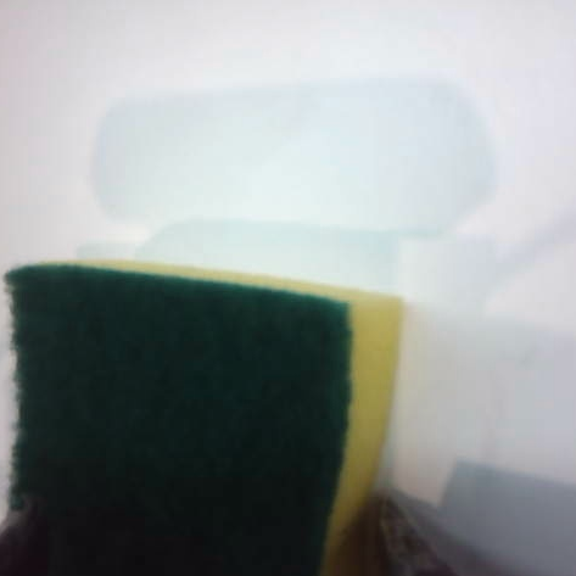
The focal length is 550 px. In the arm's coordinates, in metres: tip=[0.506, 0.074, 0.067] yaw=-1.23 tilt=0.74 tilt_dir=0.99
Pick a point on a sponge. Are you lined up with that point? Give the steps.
Sponge: at (203, 408)
Spot straight below the gripper: (217, 505)
Gap right in the image ≈ -0.001 m
Gap up in the image ≈ 0.017 m
Image right, in the arm's axes = (cos(yaw), sin(yaw)) = (cos(-1.23), sin(-1.23)) = (0.334, -0.942)
Image up, in the arm's axes = (-sin(yaw), cos(yaw)) = (0.942, 0.334)
Move = gap right * image right + gap up * image up = -0.001 * (0.334, -0.942) + 0.017 * (0.942, 0.334) = (0.016, 0.007) m
New position = tip + move = (0.506, 0.074) + (0.016, 0.007) = (0.522, 0.081) m
Distance to move = sqrt(0.016^2 + 0.007^2) = 0.017 m
Lined up (within 0.02 m)? 0.017 < 0.02, so yes
